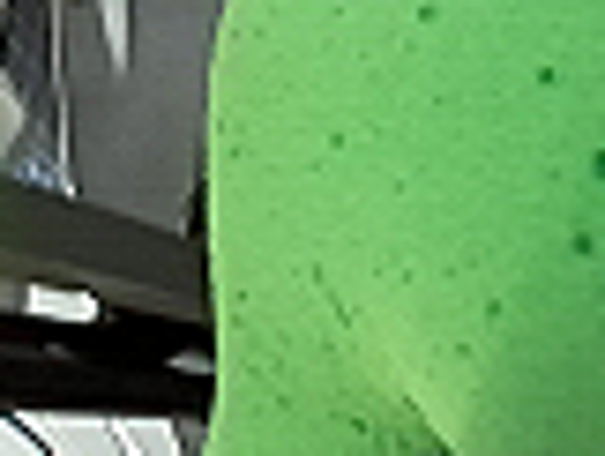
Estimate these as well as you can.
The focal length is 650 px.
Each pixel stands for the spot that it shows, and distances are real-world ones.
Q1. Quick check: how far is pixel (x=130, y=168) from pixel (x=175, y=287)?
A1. 0.358 metres.

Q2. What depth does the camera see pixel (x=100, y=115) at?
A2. 0.593 metres.

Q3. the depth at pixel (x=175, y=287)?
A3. 0.257 metres.

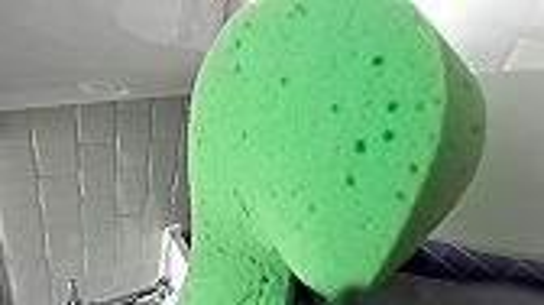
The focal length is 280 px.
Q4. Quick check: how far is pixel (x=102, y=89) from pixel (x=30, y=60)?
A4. 0.107 metres.

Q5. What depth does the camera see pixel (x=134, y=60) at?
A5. 0.518 metres.

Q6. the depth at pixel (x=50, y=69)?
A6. 0.469 metres.

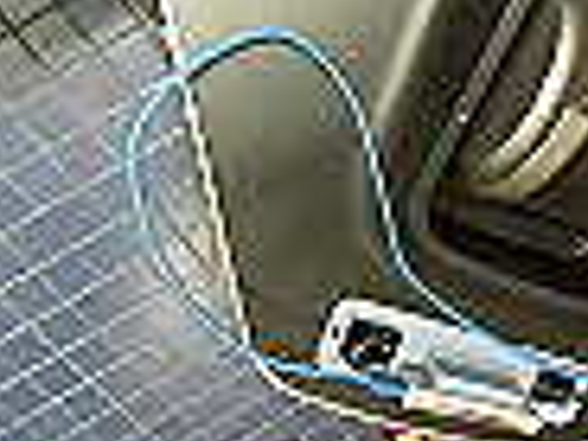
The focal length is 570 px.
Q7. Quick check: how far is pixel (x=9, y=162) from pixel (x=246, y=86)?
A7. 0.412 metres.

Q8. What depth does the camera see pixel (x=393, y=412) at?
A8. 0.393 metres.

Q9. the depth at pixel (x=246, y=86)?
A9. 0.314 metres.

